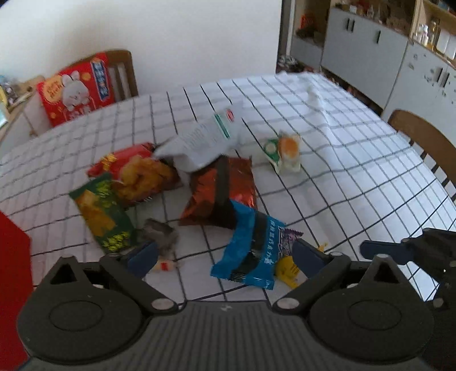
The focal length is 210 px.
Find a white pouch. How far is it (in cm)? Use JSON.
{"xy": [202, 140], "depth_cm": 22.5}
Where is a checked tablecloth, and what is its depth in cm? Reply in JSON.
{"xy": [341, 160], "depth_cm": 29.8}
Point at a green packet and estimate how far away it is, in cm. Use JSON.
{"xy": [100, 214], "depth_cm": 19.0}
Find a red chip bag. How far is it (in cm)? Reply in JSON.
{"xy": [140, 171], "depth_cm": 22.0}
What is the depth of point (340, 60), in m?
1.725
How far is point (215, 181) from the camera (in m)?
0.221
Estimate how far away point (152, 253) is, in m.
0.119
